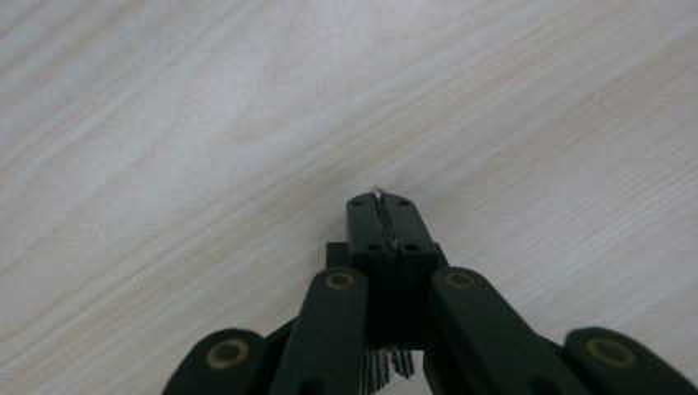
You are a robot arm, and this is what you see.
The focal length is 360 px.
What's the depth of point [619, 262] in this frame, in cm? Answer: About 13.5 centimeters from the camera.
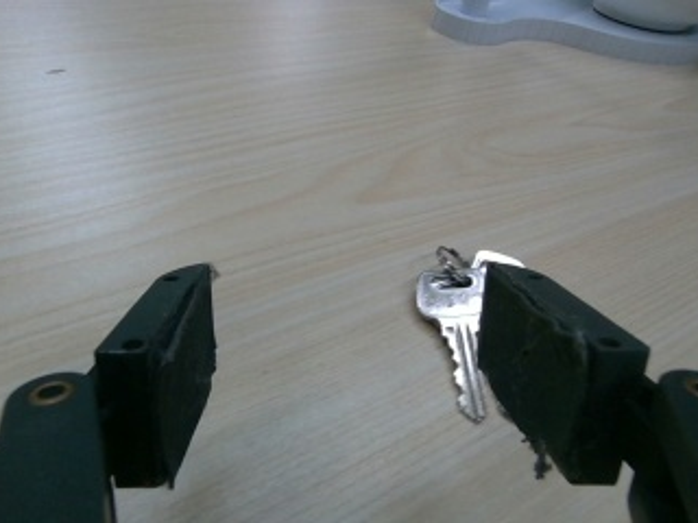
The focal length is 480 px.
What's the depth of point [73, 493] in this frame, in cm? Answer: About 4.8 centimeters from the camera.
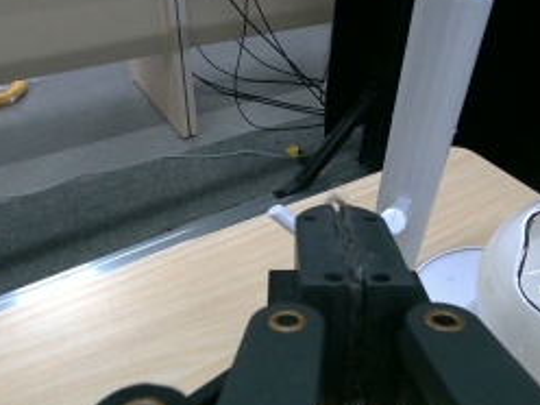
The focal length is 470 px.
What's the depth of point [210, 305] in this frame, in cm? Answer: About 37.2 centimeters from the camera.
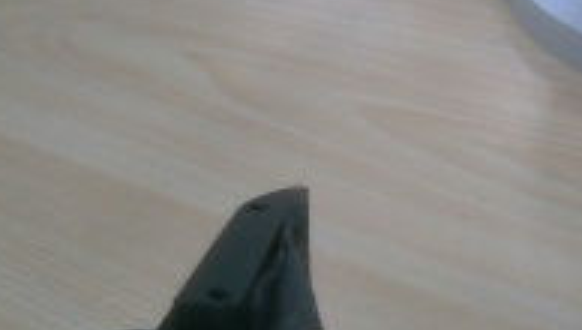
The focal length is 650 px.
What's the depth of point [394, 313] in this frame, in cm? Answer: About 16.5 centimeters from the camera.
